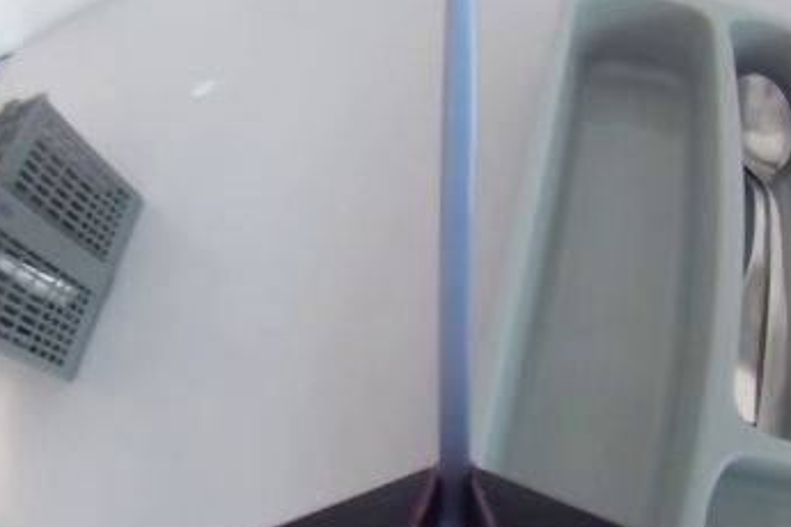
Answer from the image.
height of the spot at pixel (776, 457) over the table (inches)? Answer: 1.7
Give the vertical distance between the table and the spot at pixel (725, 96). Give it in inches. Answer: 2.2
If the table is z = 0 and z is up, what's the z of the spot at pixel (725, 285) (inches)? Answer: 1.9
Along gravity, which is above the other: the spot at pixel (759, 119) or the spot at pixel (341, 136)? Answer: spot at pixel (759, 119)
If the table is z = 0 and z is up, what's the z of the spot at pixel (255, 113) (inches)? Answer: 0.0
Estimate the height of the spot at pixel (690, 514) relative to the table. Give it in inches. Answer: 1.7
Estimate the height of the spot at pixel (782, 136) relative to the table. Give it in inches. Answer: 0.8
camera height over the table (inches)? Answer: 8.7
